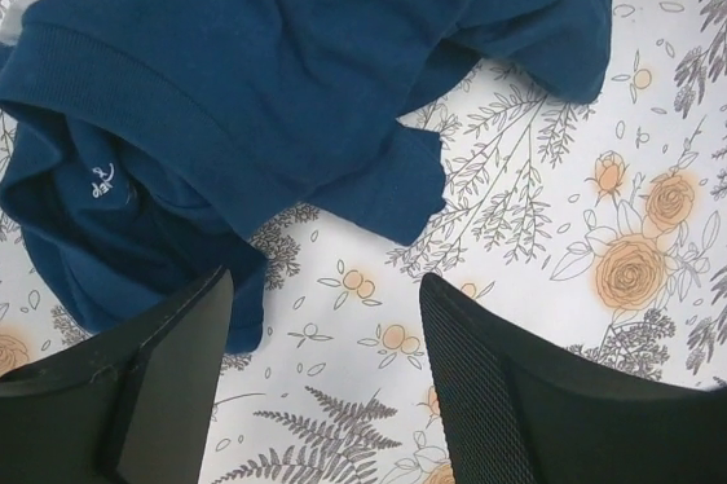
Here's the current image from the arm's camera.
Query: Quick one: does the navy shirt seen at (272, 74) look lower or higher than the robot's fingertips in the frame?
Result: higher
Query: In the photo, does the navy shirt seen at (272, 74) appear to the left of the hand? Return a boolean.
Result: true
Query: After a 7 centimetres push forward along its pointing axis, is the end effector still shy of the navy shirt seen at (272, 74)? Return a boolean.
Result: false
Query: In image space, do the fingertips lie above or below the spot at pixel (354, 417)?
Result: above
